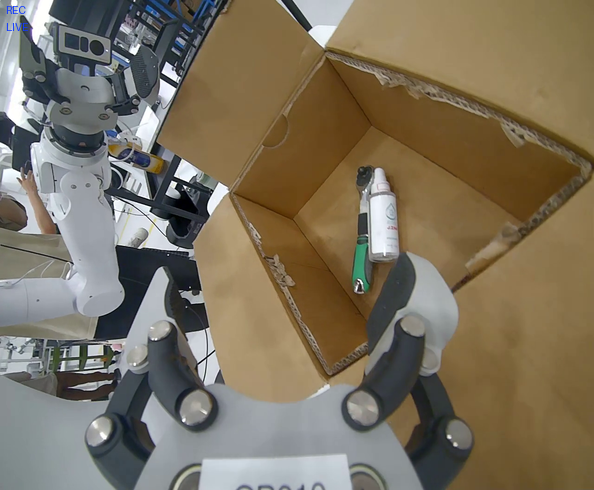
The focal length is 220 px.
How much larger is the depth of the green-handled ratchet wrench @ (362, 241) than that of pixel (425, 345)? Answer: 26.8cm
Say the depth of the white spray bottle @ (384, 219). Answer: 31.5cm
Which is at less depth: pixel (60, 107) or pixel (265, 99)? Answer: pixel (60, 107)
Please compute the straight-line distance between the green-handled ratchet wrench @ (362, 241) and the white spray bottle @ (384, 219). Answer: 4.9cm
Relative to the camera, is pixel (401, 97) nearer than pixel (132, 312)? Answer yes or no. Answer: yes
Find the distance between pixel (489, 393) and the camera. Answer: 12.8cm
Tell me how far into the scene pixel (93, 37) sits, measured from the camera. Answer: 25.8cm
